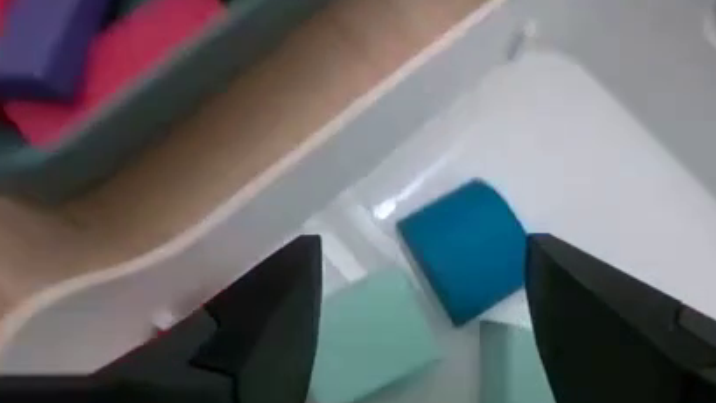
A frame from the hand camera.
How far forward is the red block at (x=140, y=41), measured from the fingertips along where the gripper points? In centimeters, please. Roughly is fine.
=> ~9 cm
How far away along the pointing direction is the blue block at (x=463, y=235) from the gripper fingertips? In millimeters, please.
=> ~52 mm
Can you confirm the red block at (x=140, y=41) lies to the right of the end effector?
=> no
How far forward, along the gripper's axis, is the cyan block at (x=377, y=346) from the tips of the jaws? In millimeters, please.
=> ~30 mm
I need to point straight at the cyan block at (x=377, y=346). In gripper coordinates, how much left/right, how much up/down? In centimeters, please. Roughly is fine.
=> 1 cm left, then 5 cm down
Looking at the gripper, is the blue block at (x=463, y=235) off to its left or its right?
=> right
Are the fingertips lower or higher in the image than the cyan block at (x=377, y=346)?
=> higher
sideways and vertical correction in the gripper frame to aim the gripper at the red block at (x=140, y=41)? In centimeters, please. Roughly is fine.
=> 8 cm left, then 3 cm up
